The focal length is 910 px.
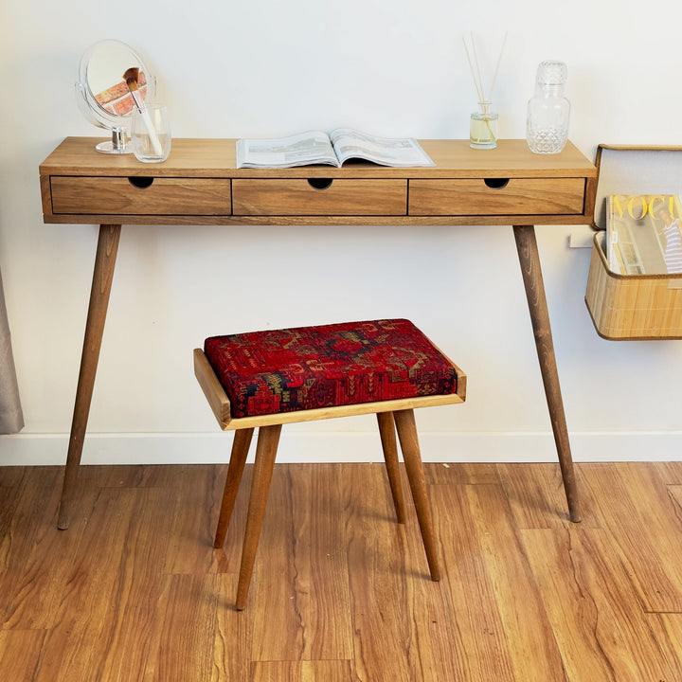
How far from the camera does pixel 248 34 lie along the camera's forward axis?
7.02 ft

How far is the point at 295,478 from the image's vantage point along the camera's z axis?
2.45 m

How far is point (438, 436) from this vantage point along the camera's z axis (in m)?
2.53

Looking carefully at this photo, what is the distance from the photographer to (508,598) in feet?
6.53

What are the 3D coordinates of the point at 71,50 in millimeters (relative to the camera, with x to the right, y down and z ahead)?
(-629, -678, 2127)

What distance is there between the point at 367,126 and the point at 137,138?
22.6 inches

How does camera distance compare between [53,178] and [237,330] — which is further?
[237,330]

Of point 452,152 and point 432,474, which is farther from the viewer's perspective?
point 432,474

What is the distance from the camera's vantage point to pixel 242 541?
2172 millimetres

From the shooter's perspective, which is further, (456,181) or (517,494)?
(517,494)

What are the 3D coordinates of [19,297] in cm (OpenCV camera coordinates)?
(-83, -11, 235)

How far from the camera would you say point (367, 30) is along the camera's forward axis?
2148 mm

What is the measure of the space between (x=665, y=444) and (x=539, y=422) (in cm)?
36

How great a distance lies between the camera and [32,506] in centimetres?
231

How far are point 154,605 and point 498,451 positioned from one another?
1.06m

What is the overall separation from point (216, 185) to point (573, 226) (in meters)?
0.94

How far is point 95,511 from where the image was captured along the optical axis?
7.51 ft

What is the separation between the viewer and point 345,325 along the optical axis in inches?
80.7

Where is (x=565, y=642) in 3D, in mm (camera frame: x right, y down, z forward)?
(459, 616, 1859)

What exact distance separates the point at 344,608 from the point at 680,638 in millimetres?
697

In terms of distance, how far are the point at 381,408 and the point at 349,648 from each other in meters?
0.49
